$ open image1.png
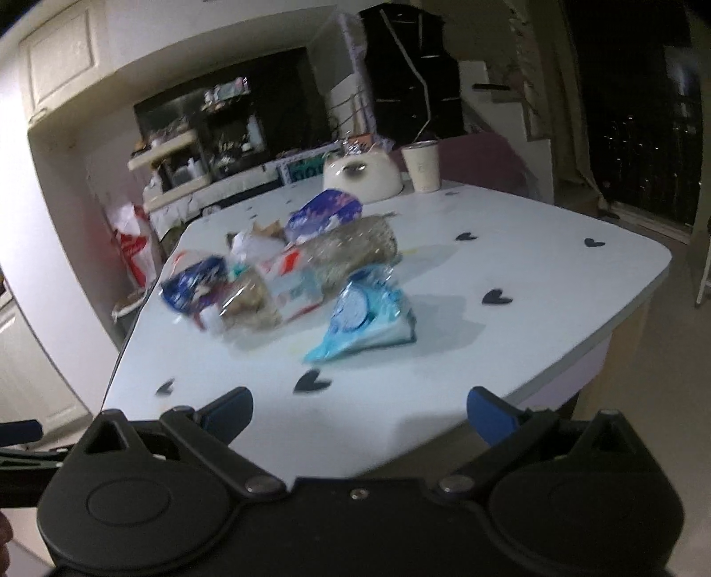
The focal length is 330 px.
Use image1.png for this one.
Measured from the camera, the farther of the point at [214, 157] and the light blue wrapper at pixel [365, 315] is the point at [214, 157].
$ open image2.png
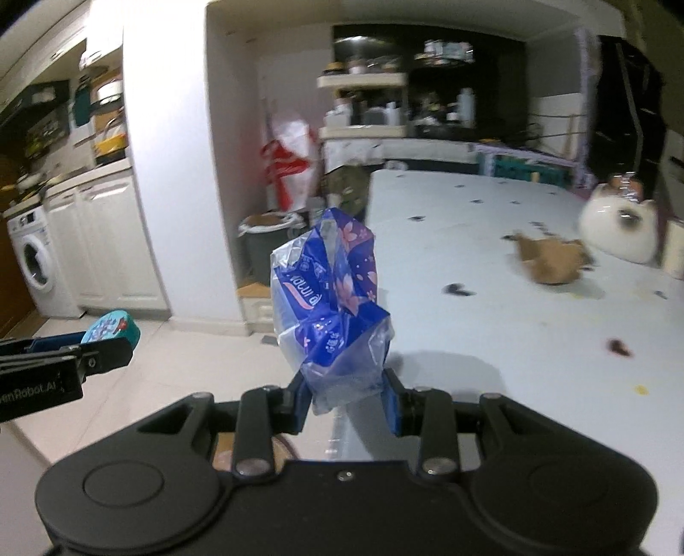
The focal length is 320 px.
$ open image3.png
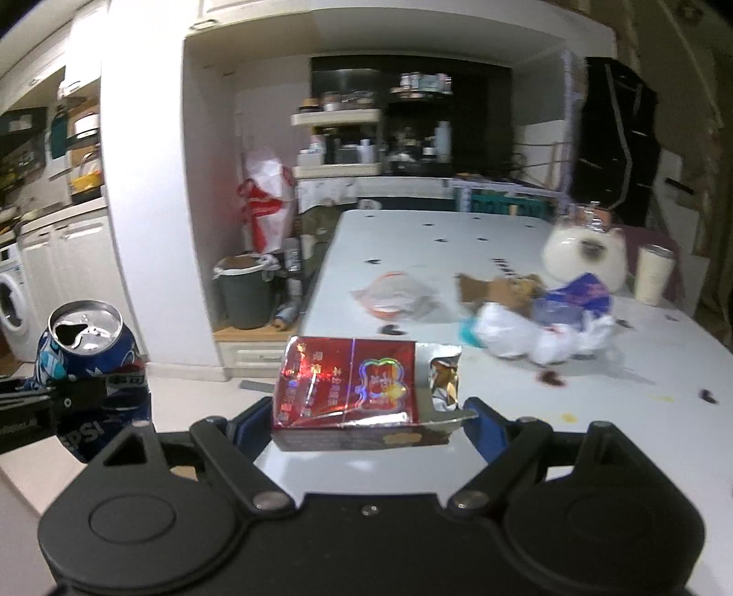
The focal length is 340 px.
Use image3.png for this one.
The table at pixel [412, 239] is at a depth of seventy-eight centimetres.
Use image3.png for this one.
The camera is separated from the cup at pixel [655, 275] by forty-five centimetres.
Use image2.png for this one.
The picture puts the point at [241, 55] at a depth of one hundred six centimetres.
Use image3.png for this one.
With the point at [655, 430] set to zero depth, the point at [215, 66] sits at eighty-one centimetres.
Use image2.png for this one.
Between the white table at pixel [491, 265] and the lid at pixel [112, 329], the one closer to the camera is the lid.
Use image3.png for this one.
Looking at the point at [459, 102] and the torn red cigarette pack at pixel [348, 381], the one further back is the point at [459, 102].
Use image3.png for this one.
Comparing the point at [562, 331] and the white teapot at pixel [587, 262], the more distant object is the white teapot at pixel [587, 262].
